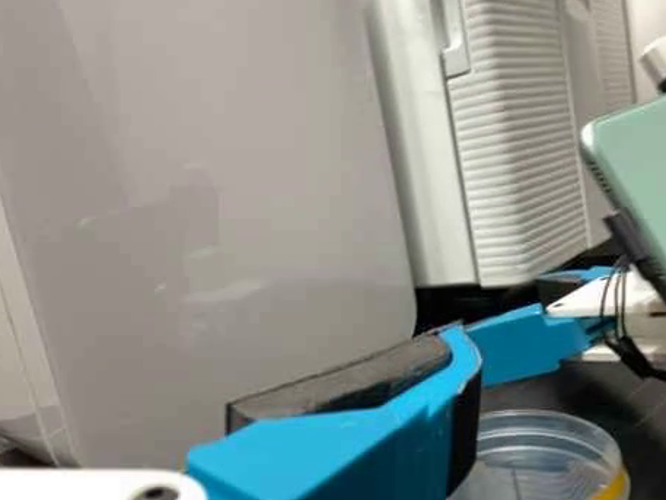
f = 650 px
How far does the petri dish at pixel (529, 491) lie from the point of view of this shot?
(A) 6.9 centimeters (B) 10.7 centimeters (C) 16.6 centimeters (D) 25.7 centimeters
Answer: (D)
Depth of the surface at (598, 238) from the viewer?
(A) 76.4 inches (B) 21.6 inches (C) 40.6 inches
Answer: (B)
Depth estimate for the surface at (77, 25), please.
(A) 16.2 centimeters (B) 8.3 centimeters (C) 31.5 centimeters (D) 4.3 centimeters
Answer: (C)
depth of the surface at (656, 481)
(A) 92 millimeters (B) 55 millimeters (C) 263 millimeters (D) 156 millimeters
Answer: (C)
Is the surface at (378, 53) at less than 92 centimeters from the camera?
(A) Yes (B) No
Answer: (A)
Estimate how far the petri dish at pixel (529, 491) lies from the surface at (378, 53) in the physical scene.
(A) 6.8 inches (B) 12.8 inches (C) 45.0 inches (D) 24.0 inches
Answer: (B)
